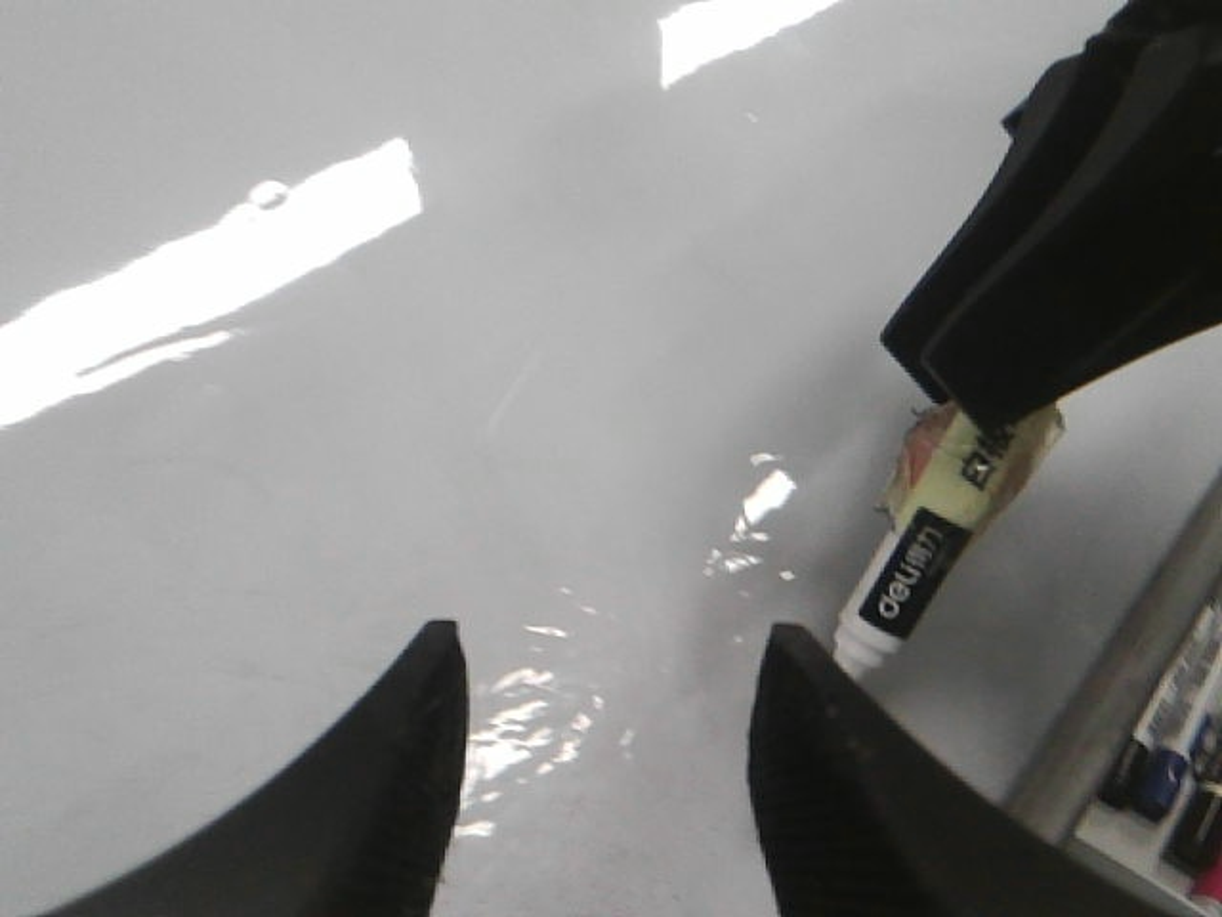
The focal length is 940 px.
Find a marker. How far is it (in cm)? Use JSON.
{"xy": [961, 472], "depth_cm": 19.1}
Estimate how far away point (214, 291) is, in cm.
22.0
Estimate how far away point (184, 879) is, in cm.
6.3
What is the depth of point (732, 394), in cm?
27.4
